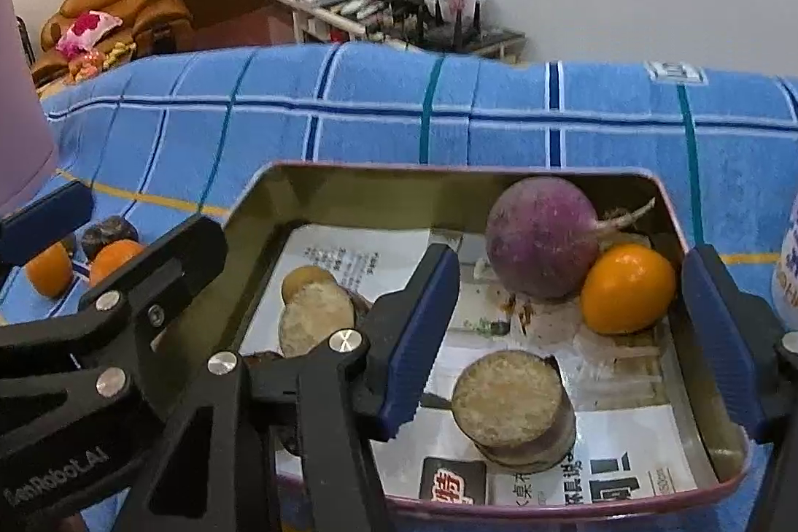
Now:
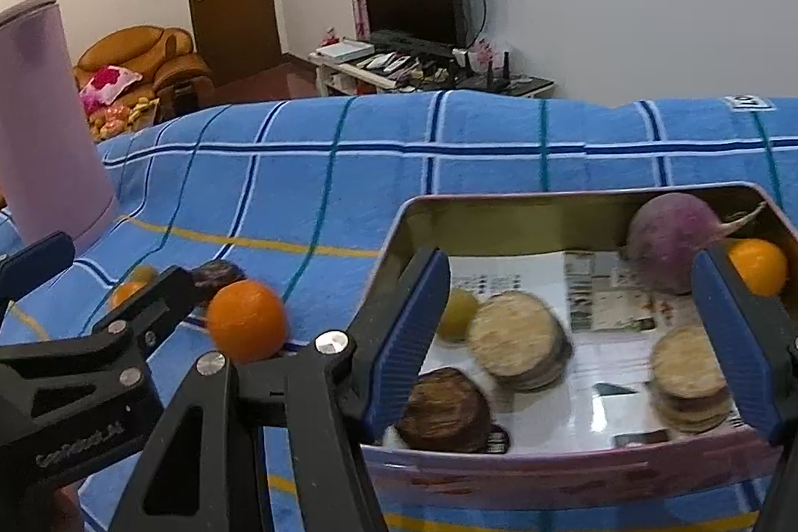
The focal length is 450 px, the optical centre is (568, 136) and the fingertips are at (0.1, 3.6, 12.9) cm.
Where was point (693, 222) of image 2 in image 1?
[555, 219]
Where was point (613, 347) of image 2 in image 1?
[452, 351]
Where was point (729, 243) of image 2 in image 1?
[604, 247]
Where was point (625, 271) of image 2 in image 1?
[489, 261]
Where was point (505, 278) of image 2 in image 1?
[364, 255]
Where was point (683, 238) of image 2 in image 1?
[540, 236]
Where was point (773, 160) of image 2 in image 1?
[694, 143]
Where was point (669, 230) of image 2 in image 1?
[524, 226]
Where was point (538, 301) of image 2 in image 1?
[348, 294]
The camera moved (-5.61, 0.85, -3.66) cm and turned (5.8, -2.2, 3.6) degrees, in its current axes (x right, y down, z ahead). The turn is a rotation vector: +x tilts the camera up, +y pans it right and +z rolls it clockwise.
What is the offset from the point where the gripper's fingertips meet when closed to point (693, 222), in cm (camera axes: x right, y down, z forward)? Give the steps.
In image 1: (555, 219)
Lens distortion: small
Corrected for the turn = (555, 219) rotated by (-5.8, 2.2, -3.6) degrees = (579, 267)
Shift in x = 579 - 693 = -114 px
Pixels from centre = 579 - 568 = 11 px
Depth = (focal length * move right - pixels from centre * move ahead) / shift = (450 * (-5.61) - 11 * (-3.66)) / (-114) = (-2524.5 - (-40.26)) / (-114) = -2484.24 / (-114) = 21.8 cm
Right of the camera: about 6.3 cm
Down from the camera: about 4.3 cm
From the fingertips = (right, down, depth) - fingertips = (6.3, 4.3, 21.8) - (0.1, 3.6, 12.9) = (6.2, 0.7, 8.9) cm
Would the fingertips close on that exact spot? no
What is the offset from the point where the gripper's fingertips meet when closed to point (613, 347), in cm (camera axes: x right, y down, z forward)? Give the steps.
In image 1: (452, 351)
Lens distortion: too large to triangulate
Depth by eye: about 19.3 cm
Right of the camera: about 2.1 cm
Down from the camera: about 9.9 cm
From the fingertips = (right, down, depth) - fingertips = (2.1, 9.9, 19.3) - (0.1, 3.6, 12.9) = (2.0, 6.3, 6.4) cm
Would the fingertips close on that exact spot? no
